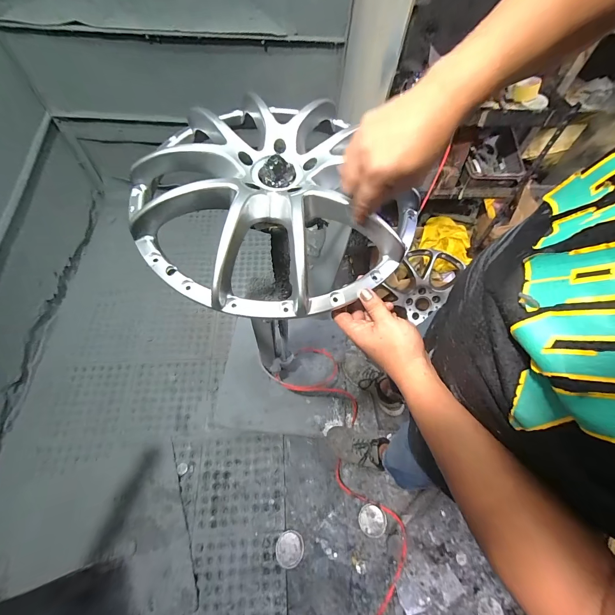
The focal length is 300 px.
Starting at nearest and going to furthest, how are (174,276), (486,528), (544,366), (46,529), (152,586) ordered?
1. (544,366)
2. (486,528)
3. (174,276)
4. (152,586)
5. (46,529)

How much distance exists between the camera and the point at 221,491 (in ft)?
3.55

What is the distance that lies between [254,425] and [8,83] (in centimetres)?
168.3

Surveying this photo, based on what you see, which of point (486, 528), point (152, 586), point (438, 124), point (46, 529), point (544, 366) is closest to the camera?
point (544, 366)

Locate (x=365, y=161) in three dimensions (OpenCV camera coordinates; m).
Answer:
(0.059, -0.148, 0.303)

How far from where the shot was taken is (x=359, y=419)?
1231 mm

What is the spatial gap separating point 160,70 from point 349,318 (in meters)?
1.41

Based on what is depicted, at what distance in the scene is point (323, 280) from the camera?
161.1 centimetres

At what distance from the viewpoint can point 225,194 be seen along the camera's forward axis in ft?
1.30

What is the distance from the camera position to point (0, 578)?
37.15 inches

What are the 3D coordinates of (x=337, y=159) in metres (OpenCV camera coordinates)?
(0.042, -0.211, 0.426)

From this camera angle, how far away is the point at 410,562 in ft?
3.31

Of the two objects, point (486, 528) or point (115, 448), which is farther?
point (115, 448)

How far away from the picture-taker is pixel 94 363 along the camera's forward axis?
1.28m

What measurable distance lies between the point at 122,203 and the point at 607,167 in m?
2.24

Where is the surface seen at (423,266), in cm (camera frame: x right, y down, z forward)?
(56.5, -20.0, 145.5)

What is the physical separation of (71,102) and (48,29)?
0.25 m

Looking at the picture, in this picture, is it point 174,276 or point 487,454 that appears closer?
point 487,454

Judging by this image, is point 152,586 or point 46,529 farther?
point 46,529

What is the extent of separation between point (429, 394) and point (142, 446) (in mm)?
1182

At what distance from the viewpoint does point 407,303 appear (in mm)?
1319

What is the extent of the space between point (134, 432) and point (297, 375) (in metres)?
0.67

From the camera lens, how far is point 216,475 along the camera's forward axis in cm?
110.5
